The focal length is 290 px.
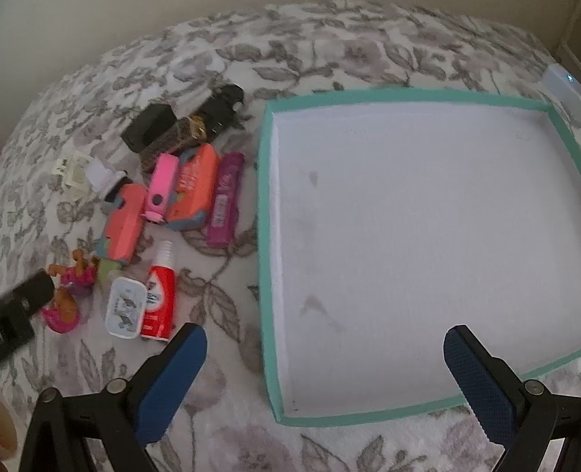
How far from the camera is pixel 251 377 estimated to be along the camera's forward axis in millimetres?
168

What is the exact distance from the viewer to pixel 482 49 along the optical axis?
258 millimetres

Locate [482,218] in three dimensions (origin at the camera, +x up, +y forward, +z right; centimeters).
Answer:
(1.4, 17.7, 14.1)

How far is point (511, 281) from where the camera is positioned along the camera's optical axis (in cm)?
15.6

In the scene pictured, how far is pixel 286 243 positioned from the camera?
19.7cm

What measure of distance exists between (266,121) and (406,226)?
0.429ft

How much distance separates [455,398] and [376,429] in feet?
0.17

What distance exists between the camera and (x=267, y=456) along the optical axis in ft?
0.47

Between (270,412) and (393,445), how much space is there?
0.265 feet

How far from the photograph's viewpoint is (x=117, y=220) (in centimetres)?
21.4

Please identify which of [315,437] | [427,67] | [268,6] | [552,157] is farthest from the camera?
[268,6]

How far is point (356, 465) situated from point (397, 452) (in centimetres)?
2.7

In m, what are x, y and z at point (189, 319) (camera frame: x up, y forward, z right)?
(-0.059, 0.191, -0.073)

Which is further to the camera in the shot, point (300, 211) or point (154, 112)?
point (154, 112)

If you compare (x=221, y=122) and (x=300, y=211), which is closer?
(x=300, y=211)

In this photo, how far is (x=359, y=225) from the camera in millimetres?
192

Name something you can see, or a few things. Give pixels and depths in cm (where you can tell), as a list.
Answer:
- purple tube (224, 197): 21.2 cm
- white tin (124, 307): 16.7 cm
- white box (573, 99)
- floral blanket (234, 448): 14.9 cm

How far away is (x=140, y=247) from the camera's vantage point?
0.729 ft
